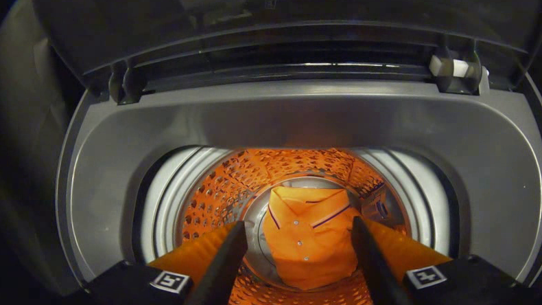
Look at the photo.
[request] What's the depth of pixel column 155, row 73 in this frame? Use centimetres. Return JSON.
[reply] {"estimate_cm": 14.3}
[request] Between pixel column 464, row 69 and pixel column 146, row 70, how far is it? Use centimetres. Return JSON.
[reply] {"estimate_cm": 21.1}
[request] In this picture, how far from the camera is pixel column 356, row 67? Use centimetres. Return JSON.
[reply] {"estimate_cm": 10.7}
